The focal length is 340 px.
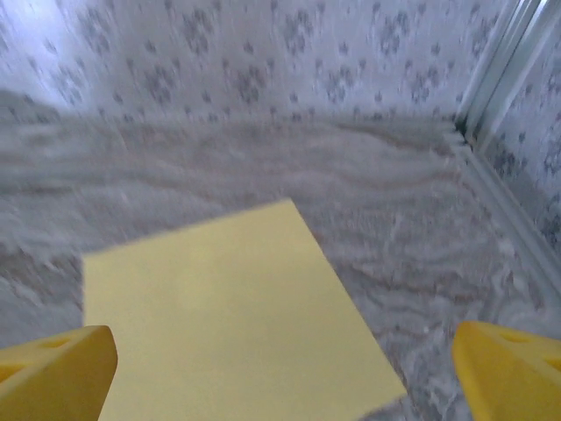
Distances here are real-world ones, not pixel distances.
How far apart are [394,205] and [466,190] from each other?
0.285ft

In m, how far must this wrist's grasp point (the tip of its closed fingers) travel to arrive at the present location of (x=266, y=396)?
0.155

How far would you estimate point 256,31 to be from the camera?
390 millimetres

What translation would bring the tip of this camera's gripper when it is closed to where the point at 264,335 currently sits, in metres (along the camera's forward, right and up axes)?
(0.157, -0.014, -0.056)

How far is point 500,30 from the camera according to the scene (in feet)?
1.313

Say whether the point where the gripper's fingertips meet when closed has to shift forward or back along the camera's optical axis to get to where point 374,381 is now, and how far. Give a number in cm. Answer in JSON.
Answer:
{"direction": "forward", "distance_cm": 13.7}

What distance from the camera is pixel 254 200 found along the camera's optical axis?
34.5 centimetres

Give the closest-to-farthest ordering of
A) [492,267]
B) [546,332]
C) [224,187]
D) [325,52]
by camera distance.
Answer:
[546,332]
[492,267]
[224,187]
[325,52]

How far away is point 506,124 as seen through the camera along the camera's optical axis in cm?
43.0

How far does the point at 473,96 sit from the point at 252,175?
0.326 meters

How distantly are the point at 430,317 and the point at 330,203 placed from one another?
0.139 meters

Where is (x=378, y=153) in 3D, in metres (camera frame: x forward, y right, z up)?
(0.403, 0.114, 0.067)

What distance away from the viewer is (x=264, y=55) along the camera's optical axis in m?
0.410

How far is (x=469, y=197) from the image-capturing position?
1.173 feet

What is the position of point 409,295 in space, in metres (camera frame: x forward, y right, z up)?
(0.276, 0.104, -0.068)

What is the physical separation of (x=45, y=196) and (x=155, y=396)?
238mm

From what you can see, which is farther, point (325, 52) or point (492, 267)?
point (325, 52)

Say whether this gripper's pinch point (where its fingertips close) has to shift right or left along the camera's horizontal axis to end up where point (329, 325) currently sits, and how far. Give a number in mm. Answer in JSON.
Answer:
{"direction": "right", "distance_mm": 35}

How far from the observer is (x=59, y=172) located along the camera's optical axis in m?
0.366

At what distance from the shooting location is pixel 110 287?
27.4 cm

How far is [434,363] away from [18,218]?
14.90 inches

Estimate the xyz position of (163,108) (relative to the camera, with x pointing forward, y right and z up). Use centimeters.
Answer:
(45.2, -15.7, 13.6)

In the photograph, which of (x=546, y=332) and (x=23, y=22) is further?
(x=23, y=22)

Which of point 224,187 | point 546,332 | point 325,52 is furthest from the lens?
point 325,52

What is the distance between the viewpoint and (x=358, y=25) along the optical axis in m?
0.392

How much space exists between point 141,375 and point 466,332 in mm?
216

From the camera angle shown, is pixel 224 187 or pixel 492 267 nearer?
pixel 492 267
